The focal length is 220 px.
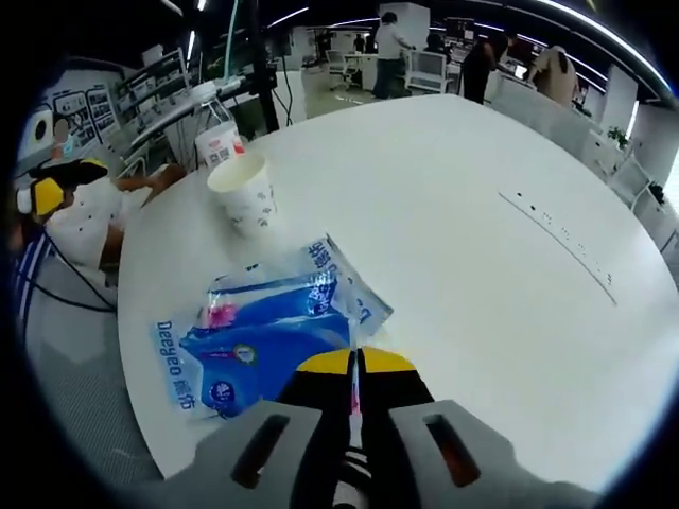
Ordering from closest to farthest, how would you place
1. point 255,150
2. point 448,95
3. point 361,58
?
1. point 255,150
2. point 448,95
3. point 361,58

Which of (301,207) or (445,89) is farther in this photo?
(445,89)

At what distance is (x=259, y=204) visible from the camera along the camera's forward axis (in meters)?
0.212

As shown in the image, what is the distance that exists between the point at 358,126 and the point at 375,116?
0.091m

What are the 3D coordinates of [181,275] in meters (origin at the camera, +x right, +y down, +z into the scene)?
(-0.206, 0.032, 0.220)

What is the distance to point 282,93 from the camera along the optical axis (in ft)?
4.683

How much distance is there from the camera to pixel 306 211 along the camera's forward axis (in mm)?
273

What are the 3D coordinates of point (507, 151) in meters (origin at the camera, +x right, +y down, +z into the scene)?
(0.365, -0.226, 0.388)

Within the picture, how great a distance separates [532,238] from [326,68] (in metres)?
5.031

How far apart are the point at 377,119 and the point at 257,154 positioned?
1.213 ft

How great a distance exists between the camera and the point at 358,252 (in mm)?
230

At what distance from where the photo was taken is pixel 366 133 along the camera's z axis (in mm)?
415

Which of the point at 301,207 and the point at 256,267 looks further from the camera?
the point at 301,207

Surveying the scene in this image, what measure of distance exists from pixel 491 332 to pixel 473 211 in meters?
0.162

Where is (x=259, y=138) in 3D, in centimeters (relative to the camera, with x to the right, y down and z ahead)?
(-20.6, -25.5, 44.3)

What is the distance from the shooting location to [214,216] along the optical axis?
280mm

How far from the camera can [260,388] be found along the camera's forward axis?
0.130 m

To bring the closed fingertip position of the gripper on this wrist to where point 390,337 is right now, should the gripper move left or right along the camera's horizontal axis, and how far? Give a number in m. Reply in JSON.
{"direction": "right", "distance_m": 0.023}

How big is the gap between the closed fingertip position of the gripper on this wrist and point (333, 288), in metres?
0.062

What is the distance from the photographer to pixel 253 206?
8.17 inches

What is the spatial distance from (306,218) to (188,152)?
1.685m

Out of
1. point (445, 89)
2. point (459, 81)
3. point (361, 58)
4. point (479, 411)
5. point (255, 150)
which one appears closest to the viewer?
point (479, 411)

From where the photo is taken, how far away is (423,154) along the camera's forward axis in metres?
0.356

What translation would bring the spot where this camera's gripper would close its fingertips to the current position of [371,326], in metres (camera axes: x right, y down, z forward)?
(0.006, 0.003, 0.037)

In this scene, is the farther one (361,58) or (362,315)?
(361,58)

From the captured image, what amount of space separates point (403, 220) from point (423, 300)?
0.103m

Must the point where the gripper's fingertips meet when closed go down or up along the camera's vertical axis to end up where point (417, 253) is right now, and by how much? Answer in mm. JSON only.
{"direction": "up", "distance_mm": 50}
